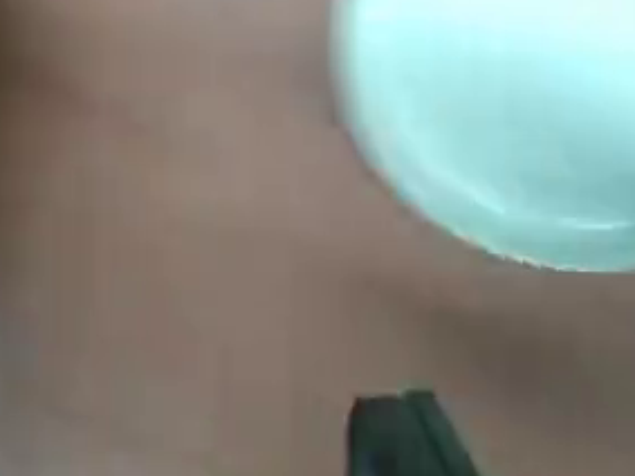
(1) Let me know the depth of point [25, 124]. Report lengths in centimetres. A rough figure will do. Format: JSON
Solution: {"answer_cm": 44}
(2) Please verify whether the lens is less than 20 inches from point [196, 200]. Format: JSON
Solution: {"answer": true}
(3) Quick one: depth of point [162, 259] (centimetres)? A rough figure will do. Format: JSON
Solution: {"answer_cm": 44}
